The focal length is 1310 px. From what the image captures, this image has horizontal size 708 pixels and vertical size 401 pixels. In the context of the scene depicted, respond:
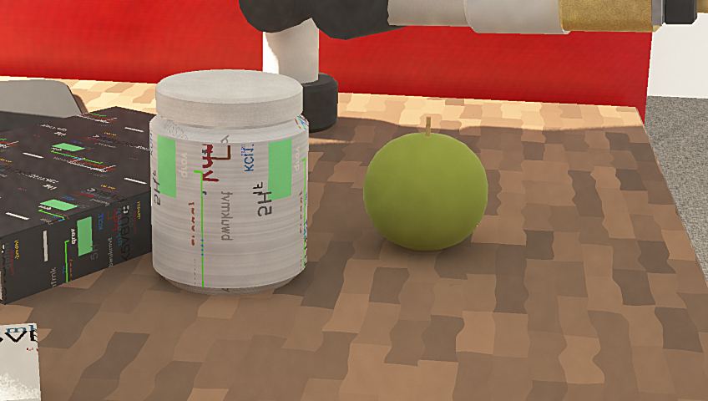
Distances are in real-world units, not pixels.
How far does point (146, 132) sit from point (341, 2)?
0.472ft

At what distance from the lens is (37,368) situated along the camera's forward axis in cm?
48.8

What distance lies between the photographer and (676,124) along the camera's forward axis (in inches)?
181.89

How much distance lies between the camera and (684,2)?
71.3 cm

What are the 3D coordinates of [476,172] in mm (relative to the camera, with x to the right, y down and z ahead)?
(64, -15, 688)

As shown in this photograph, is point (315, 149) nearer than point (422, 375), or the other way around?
point (422, 375)

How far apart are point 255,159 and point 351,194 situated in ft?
0.65

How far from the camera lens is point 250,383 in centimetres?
54.3

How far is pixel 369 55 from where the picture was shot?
110.6 cm

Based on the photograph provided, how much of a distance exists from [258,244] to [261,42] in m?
0.51

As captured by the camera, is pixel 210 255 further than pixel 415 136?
No

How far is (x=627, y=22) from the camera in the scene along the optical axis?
2.411 ft

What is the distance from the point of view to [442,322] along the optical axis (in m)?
0.61

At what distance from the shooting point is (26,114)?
942 millimetres

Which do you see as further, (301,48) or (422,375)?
(301,48)

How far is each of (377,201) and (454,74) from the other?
435 millimetres

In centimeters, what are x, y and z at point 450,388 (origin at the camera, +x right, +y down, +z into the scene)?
(4.0, 7.8, 54.3)

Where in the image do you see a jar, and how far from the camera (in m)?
[229, 181], 0.614 m
